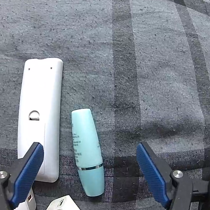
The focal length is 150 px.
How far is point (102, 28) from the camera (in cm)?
17.2
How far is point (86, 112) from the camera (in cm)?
14.0
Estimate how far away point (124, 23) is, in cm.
17.5
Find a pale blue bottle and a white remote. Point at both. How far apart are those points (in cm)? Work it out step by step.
Pale blue bottle: pixel (88, 152), depth ≈ 13.0 cm
White remote: pixel (40, 115), depth ≈ 14.1 cm
Offset across the image ≈ 5.6 cm
Depth offset = 14.1 - 13.0 = 1.1 cm
Total distance = sqrt(offset across the image^2 + depth offset^2) = sqrt(5.6^2 + 1.1^2) = 5.7 cm
